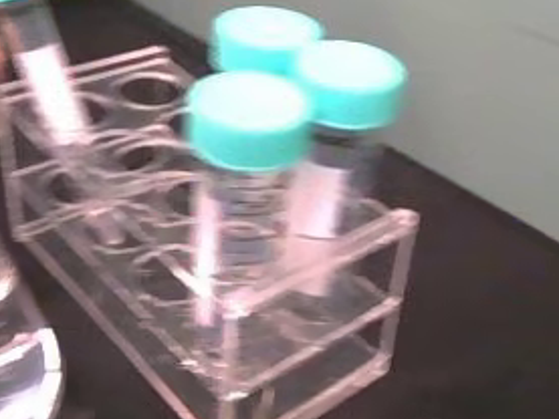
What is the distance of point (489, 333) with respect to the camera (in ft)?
1.036

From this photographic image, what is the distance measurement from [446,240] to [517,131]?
238mm

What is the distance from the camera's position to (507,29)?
1.743 feet

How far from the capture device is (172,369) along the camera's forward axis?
28.8 centimetres

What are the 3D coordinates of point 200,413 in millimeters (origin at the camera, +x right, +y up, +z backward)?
(-27, -69, -273)

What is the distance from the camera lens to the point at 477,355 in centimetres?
30.6

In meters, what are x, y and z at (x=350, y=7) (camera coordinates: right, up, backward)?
(0.057, 0.163, -0.632)

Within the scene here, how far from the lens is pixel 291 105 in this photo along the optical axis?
20.7 cm

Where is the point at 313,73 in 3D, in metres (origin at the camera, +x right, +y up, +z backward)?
(0.010, 0.038, -0.219)

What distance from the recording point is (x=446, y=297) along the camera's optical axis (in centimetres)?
33.0

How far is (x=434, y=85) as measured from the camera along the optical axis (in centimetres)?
60.3

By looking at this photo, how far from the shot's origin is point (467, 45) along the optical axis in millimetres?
563

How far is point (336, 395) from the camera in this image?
28.3 centimetres

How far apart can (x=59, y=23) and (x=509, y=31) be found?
299mm
